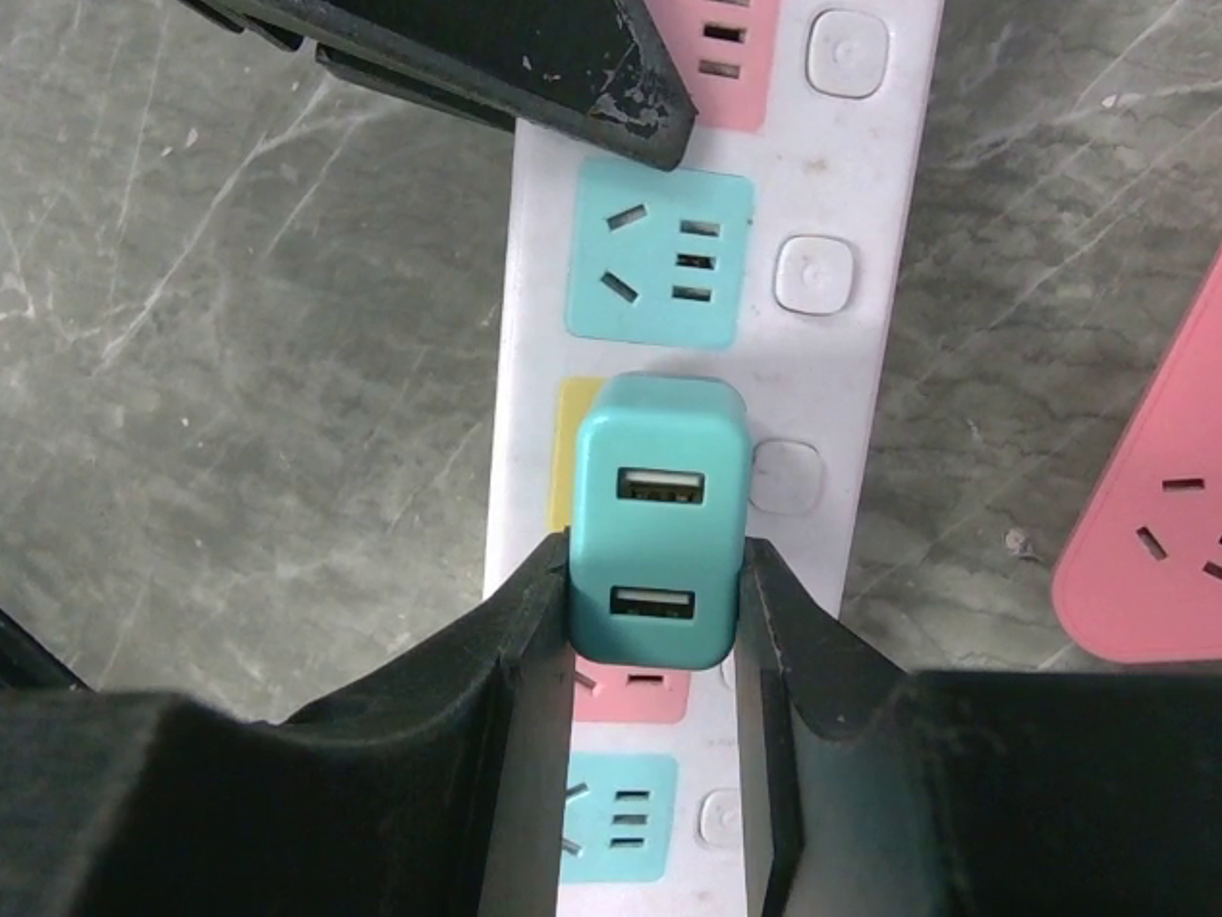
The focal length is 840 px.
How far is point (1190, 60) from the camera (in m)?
0.196
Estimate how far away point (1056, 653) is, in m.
0.209
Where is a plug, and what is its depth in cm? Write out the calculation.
Location: (663, 439)
Edge pixels: (573, 515), (744, 528)
Apparent size = √((744 - 573)² + (528 - 515)²) = 171 px
True size ≈ 2.5 cm
Distance from the camera = focal length · true size / apparent size = 840 · 2.5 / 171 = 12.3 cm
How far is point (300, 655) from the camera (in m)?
0.289
